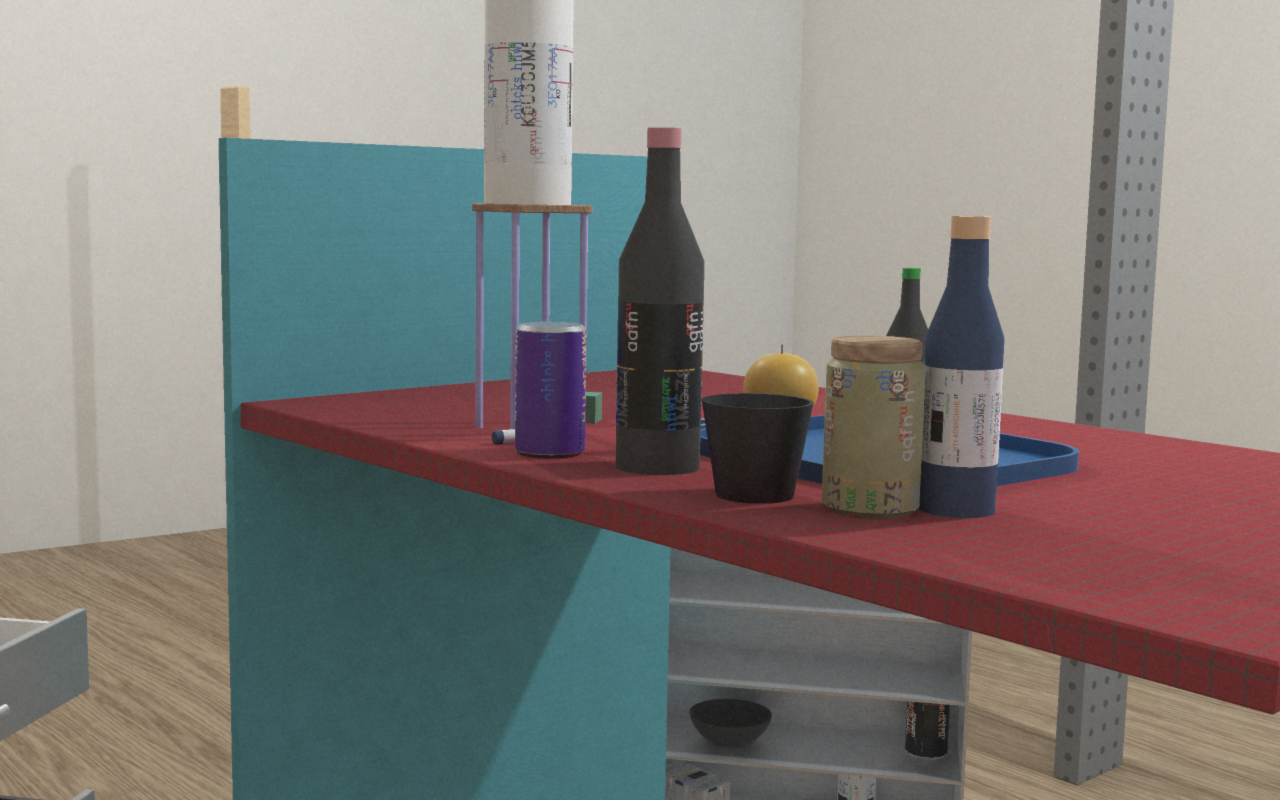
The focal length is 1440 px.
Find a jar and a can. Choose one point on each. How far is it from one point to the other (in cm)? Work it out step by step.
Jar: at (873, 427), depth ≈ 108.8 cm
Can: at (550, 389), depth ≈ 132.0 cm
Gap across the image ≈ 26.0 cm
Depth gap = 132.0 − 108.8 = 23.2 cm
Total distance = √(gap across the image² + depth gap²) = √(26.0² + 23.2²) = 34.8 cm
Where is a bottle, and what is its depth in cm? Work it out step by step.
Position in the image: (660, 326)
Edges: (657, 474), (664, 127)
Size in pixels = √((664 − 657)² + (474 − 127)²) = 347 px
Actual size ≈ 30.1 cm
Depth = focal length × actual size / size in pixels = 1440 × 30.1 / 347 = 124.9 cm
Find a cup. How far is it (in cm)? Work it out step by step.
Position in the image: (756, 444)
Edges: (709, 448), (803, 448)
Size in pixels = 803 − 709 = 94 px
Actual size ≈ 7.5 cm
Depth = focal length × actual size / size in pixels = 1440 × 7.5 / 94 = 114.9 cm
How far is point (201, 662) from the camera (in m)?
3.40
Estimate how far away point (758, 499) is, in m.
1.15
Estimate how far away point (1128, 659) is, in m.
0.84
